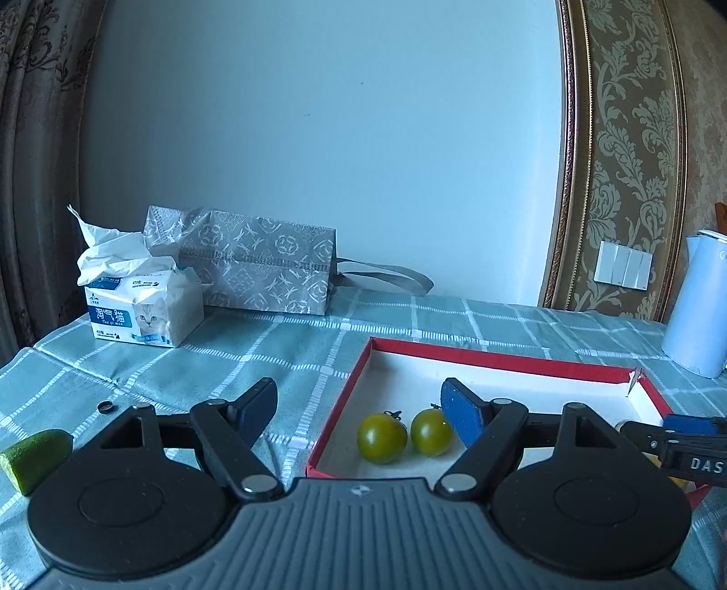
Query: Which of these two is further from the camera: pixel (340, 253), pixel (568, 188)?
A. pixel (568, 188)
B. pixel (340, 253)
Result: B
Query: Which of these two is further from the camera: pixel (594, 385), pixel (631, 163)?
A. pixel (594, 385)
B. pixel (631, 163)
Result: B
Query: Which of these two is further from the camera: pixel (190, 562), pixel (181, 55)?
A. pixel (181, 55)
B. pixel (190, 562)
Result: A
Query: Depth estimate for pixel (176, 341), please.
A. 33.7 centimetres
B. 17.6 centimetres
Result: A
